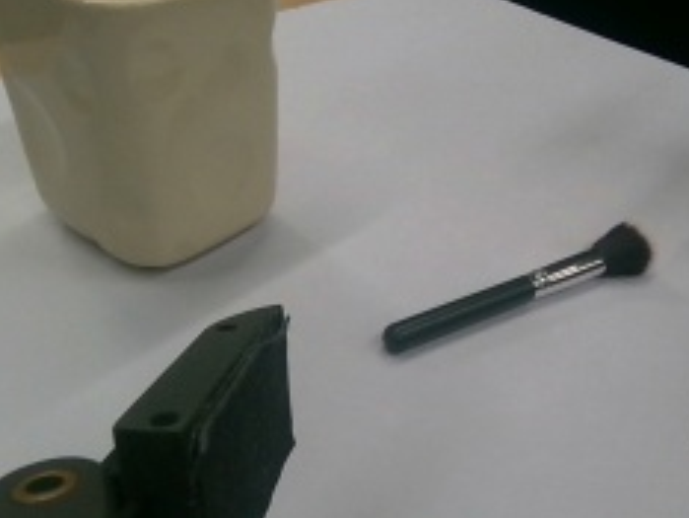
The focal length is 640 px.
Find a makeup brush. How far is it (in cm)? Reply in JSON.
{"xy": [619, 256], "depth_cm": 30.8}
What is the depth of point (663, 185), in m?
0.397
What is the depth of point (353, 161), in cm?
36.0
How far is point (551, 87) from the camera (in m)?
0.476
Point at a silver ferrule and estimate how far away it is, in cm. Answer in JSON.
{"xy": [581, 267], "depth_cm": 30.1}
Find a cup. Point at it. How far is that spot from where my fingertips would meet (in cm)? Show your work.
Where the fingertips would meet: at (492, 355), depth ≈ 11.2 cm
Cup: at (137, 66), depth ≈ 20.5 cm
Ahead = object depth − fingertip depth = 20.5 − 11.2 = 9.3 cm
Right of the fingertips ≈ -10.6 cm
Down from the fingertips ≈ -9.1 cm
Straight-line distance = √(ahead² + right² + down²) = √(9.3² + (-10.6)² + (-9.1)²) = 16.8 cm
